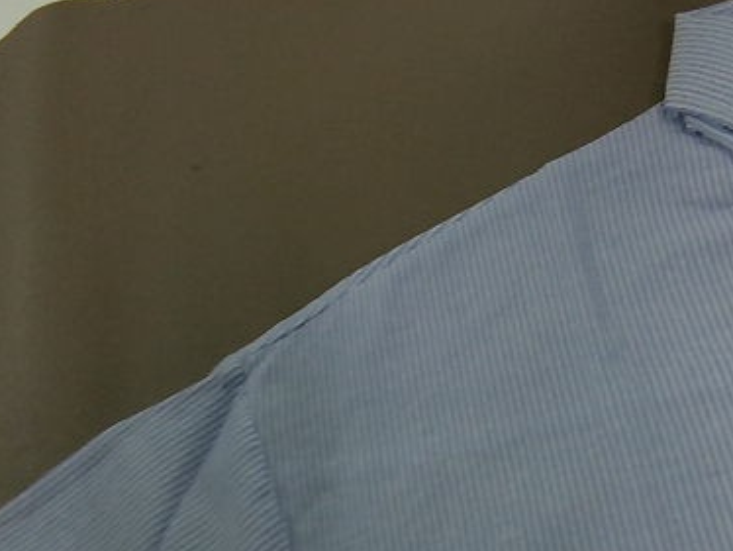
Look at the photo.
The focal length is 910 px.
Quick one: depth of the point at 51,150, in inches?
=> 14.3 inches.
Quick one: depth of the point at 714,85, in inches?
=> 11.6 inches.
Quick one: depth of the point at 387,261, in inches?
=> 11.6 inches.
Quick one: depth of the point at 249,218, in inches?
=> 12.7 inches.
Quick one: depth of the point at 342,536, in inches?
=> 10.0 inches.
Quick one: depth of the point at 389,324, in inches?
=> 11.2 inches.
